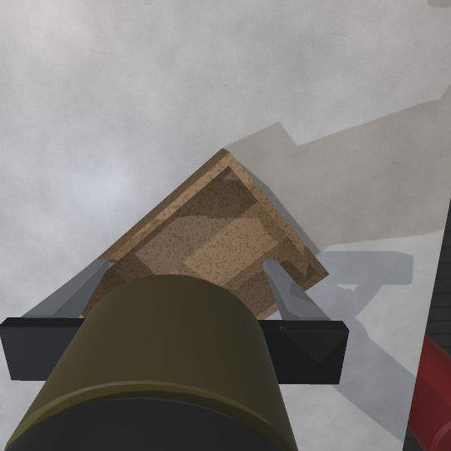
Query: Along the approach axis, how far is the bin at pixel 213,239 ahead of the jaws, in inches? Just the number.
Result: 2.8
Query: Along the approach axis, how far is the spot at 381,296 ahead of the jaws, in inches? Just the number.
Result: 2.8
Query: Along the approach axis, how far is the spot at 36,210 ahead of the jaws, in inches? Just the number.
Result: 2.9
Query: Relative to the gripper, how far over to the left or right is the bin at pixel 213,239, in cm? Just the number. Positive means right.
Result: 1.8
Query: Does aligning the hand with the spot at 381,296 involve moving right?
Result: yes
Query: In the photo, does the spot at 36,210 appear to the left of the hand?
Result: yes
